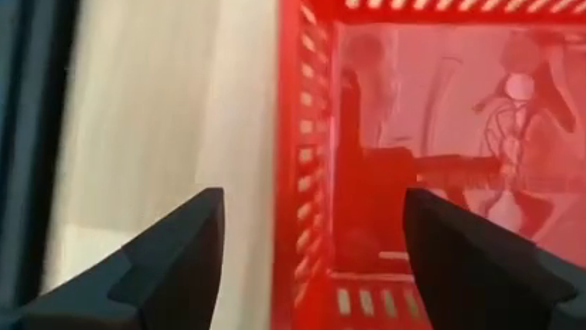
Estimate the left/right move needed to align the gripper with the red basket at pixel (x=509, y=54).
6.6 cm right
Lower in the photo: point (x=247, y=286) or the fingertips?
point (x=247, y=286)
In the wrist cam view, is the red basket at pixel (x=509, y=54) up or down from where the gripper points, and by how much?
2.7 cm up
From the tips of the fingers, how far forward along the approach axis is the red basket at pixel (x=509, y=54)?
about 5.6 cm
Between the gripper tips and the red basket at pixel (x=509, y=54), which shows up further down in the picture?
the gripper tips
